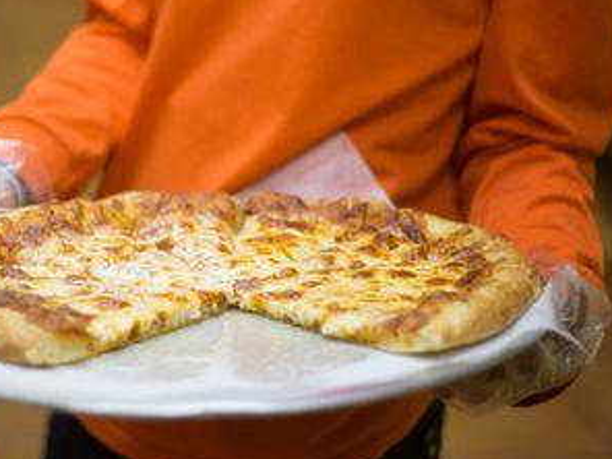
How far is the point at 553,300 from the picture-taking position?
111 cm

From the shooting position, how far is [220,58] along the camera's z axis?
1.26 metres

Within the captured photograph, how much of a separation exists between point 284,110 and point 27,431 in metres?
1.58

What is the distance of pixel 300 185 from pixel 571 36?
0.28m

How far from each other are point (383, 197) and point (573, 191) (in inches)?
6.6

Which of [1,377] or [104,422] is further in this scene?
[104,422]

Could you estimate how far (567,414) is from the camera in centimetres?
297

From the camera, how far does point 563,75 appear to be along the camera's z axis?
47.6 inches

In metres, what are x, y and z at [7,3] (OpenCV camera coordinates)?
(-1.00, -0.76, 4.52)

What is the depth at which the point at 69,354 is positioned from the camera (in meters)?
1.00

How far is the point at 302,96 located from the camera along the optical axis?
1220 mm

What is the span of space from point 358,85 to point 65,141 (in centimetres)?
28

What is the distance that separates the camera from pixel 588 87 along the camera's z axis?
1225 millimetres

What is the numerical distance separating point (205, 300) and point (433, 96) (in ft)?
0.98

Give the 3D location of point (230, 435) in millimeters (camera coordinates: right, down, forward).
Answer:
(-68, 185, 1242)

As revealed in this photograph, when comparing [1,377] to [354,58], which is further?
[354,58]

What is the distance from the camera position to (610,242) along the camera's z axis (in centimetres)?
347

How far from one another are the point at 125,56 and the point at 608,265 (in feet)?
7.67

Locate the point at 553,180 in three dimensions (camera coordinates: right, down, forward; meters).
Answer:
(0.21, -0.04, 1.21)

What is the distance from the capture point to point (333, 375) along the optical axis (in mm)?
1012

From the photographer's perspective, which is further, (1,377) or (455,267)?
(455,267)
